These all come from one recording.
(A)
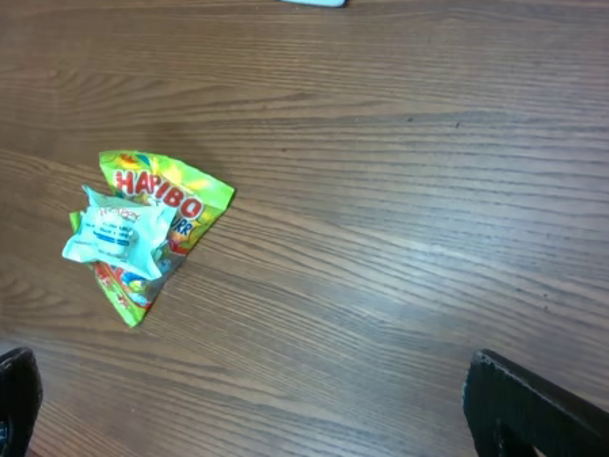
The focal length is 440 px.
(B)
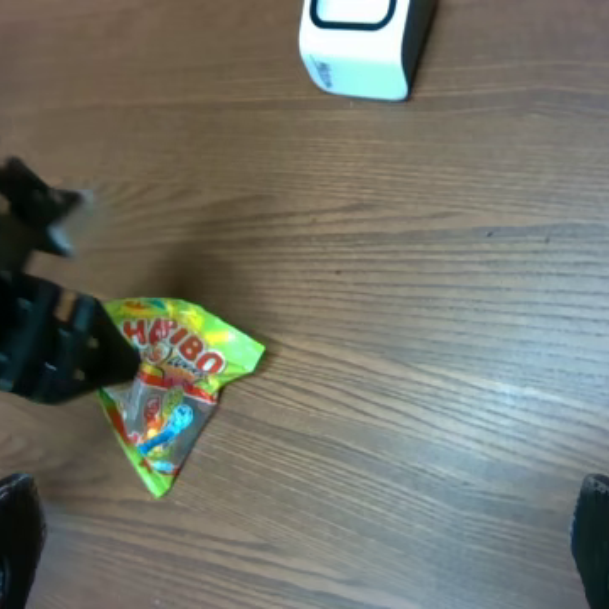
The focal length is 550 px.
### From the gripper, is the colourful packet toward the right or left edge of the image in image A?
Left

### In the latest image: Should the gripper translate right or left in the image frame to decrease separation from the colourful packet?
Left

